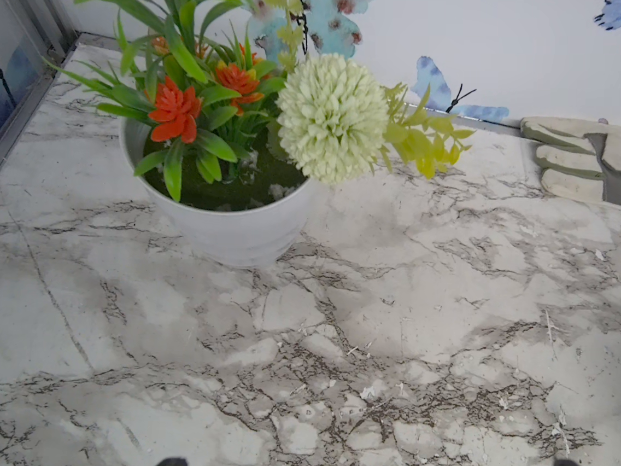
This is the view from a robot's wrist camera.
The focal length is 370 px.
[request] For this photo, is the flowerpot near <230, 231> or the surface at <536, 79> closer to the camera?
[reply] the flowerpot near <230, 231>
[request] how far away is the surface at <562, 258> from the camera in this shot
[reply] ~35.9 centimetres
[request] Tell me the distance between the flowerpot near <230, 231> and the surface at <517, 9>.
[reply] ~36.8 centimetres
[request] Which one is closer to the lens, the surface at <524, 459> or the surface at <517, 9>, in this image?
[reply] the surface at <524, 459>
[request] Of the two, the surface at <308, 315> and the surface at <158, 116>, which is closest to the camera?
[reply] the surface at <158, 116>
